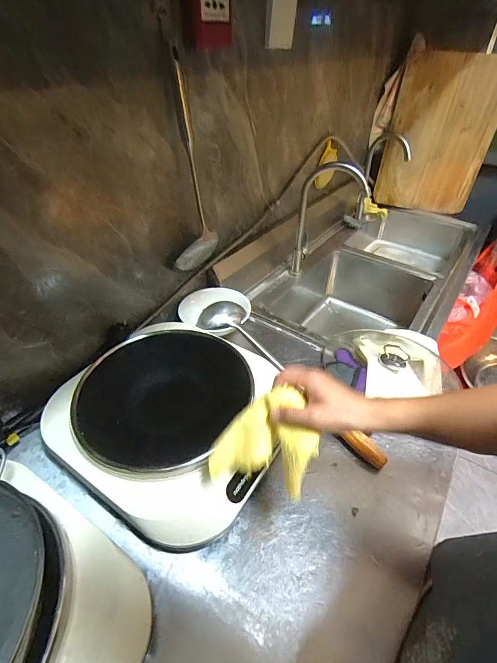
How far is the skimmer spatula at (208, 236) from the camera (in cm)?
61.7
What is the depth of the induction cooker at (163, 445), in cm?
54.4
